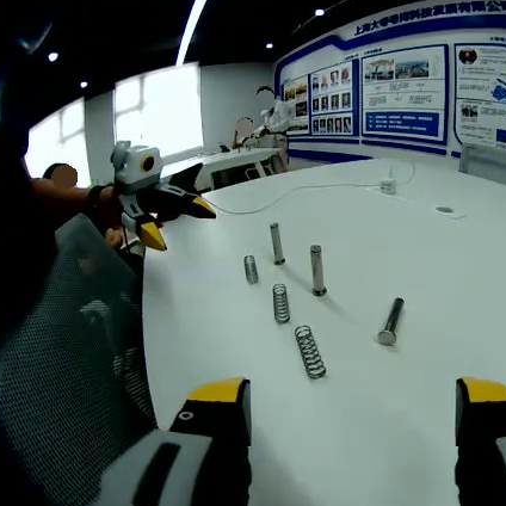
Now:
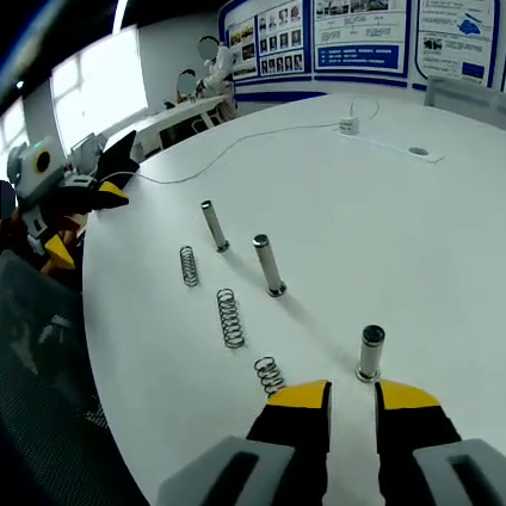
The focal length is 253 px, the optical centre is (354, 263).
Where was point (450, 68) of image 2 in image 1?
[485, 136]
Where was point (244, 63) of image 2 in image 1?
[297, 120]
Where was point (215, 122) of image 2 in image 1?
[267, 172]
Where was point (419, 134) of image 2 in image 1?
[450, 196]
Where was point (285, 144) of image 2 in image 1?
[334, 198]
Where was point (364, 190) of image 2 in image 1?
[395, 235]
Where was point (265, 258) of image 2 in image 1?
[317, 264]
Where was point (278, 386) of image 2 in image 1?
[311, 350]
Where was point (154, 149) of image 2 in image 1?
[206, 188]
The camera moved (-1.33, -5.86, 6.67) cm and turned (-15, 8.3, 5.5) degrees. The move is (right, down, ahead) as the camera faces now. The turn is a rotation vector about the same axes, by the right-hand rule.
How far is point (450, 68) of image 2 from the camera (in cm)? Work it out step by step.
Same point in image 1: (485, 136)
Lens distortion: too large to triangulate
Depth ≈ 147.1 cm
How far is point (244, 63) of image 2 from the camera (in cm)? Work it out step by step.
Same point in image 1: (297, 120)
Lens distortion: too large to triangulate
Depth ≈ 269.4 cm
